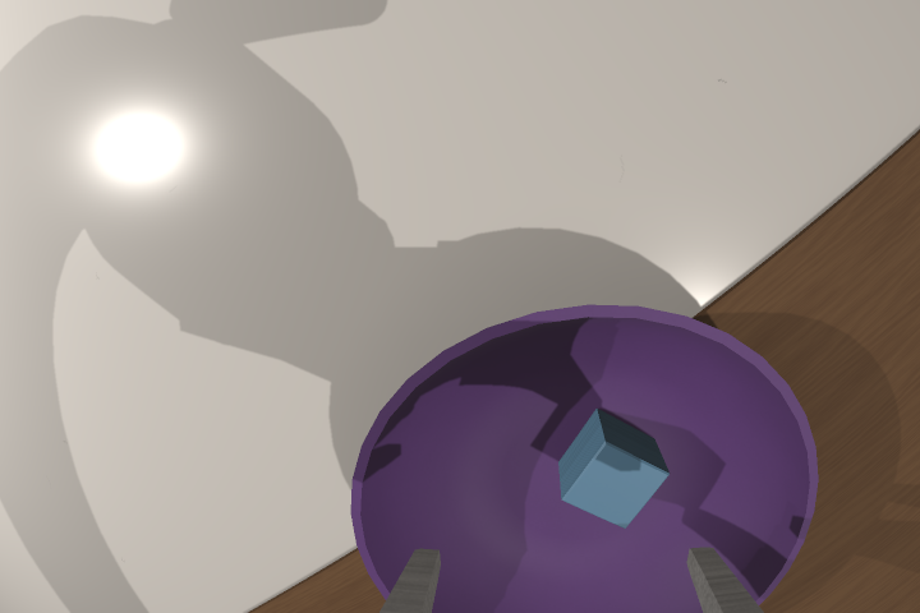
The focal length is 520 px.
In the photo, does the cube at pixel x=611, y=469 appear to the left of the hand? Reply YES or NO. NO
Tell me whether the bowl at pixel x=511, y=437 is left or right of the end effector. left
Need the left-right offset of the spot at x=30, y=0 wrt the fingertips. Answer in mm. left by 241 mm
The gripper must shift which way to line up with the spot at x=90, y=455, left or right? left
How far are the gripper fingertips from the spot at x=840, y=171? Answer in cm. 14.9 cm
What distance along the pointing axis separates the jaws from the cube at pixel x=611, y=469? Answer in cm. 3.2 cm
